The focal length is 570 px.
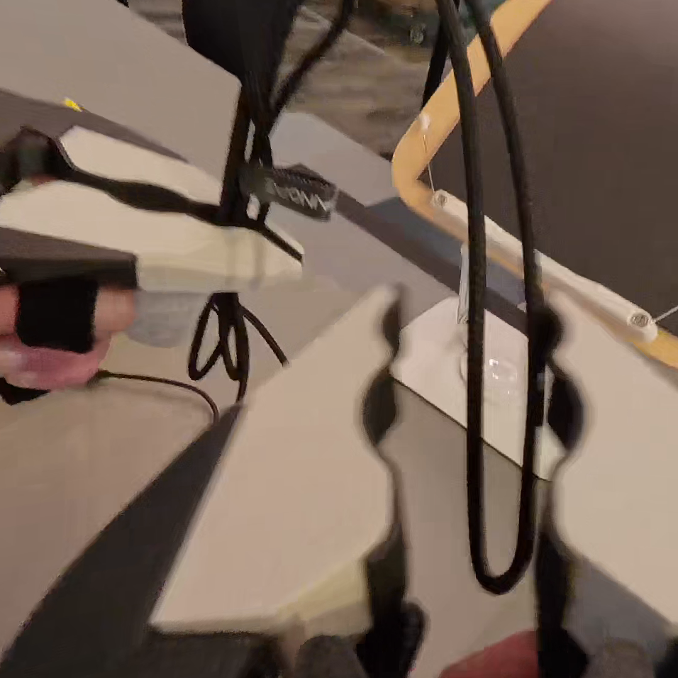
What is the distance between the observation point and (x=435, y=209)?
0.47 metres

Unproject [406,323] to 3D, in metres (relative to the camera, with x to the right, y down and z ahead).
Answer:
(0.082, -0.015, 0.624)

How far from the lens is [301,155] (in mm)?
877

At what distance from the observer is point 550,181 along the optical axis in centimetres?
44.4

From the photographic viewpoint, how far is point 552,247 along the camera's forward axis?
1.407 ft

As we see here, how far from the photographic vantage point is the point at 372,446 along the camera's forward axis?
0.09 m

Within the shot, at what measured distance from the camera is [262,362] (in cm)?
55.6

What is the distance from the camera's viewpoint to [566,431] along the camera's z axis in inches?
3.78

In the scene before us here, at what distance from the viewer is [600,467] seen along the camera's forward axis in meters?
0.07

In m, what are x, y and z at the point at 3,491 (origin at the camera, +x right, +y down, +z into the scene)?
(-0.210, 0.103, 0.442)

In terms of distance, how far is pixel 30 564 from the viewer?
40.6 centimetres

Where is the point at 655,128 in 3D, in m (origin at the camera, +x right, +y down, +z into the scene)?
(0.261, -0.173, 0.423)

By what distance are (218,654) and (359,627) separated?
0.061 feet
